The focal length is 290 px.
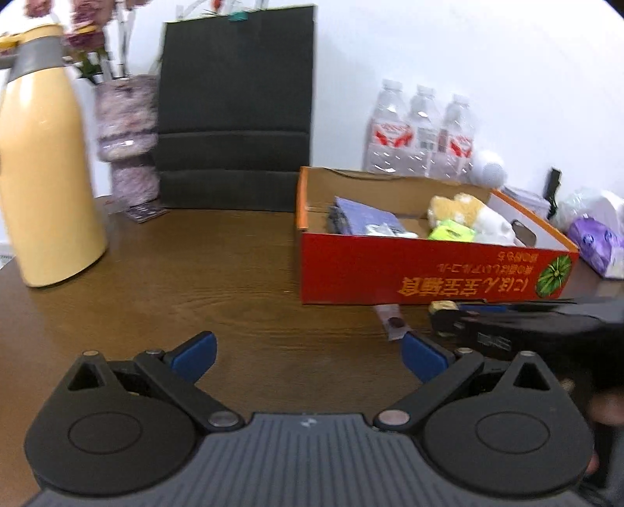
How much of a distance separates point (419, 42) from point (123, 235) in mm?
604

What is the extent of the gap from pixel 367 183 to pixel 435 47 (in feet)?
1.047

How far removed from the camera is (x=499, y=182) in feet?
1.524

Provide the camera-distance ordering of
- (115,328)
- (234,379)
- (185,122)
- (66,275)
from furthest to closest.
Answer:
(185,122) > (66,275) > (115,328) > (234,379)

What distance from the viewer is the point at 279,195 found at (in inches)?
17.38

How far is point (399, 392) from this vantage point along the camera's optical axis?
0.181m

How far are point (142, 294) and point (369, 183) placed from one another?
13.60 inches

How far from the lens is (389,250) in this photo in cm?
22.8

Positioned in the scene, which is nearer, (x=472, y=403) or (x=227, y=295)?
(x=472, y=403)

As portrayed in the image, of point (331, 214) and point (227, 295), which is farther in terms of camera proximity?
point (331, 214)

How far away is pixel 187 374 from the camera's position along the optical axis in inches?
4.16

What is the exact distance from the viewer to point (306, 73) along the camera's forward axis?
1.151ft

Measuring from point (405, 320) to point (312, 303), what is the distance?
0.084 metres

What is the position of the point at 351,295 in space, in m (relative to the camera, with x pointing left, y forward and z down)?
(-0.036, 0.253, 0.029)

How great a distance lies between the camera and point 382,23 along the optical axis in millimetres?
386

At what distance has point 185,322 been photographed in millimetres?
230

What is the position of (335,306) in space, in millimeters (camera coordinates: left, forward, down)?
(-22, 260, 40)

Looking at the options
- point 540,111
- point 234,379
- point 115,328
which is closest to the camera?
point 234,379

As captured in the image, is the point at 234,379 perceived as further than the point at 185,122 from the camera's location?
No

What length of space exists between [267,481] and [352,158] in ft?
1.810

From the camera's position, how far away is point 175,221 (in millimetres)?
409

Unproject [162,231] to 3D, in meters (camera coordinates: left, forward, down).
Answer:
(0.212, 0.379, -0.045)

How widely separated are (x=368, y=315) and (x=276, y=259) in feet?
0.413
